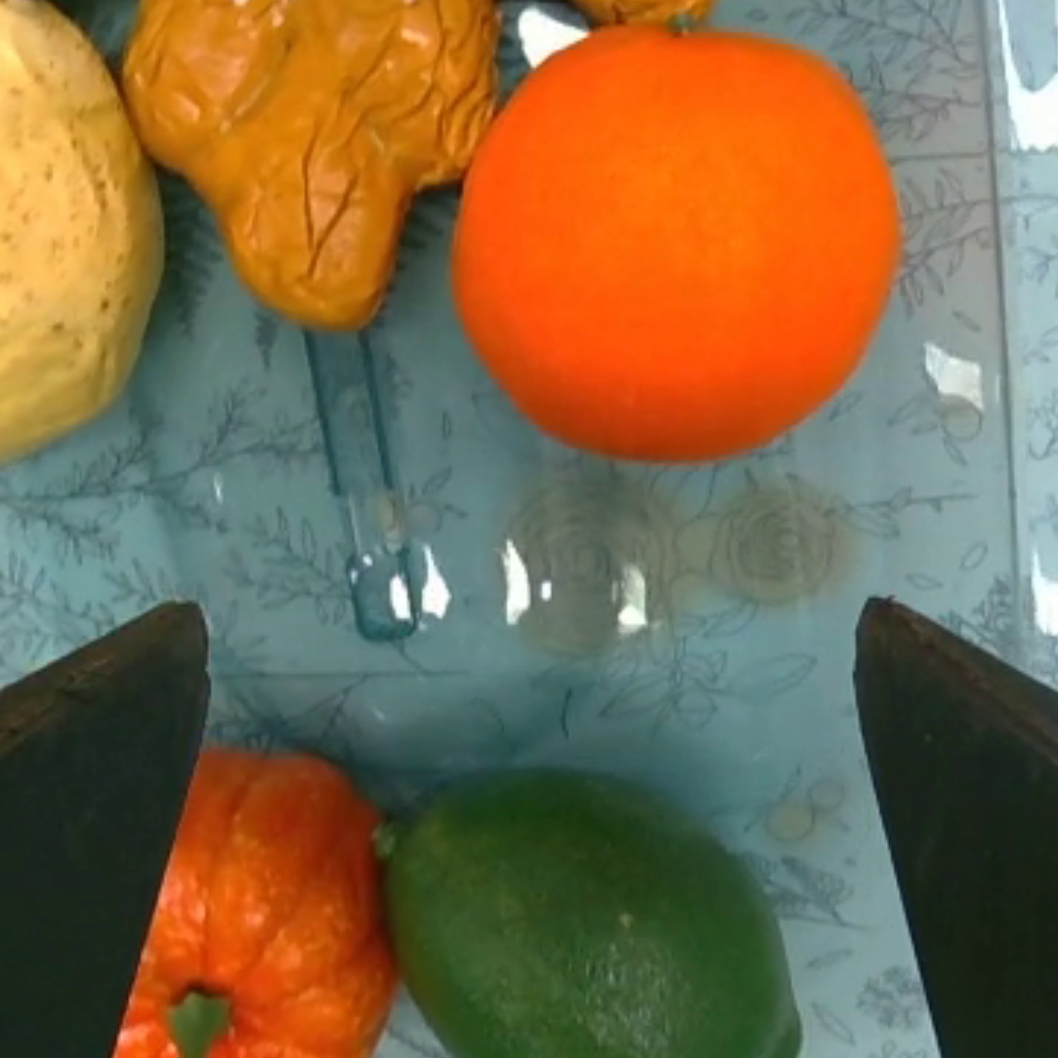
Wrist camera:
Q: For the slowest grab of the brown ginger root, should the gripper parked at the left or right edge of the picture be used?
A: Right
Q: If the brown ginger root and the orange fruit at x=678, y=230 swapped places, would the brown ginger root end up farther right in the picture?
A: Yes
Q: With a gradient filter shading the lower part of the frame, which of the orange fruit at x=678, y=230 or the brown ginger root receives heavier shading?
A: The orange fruit
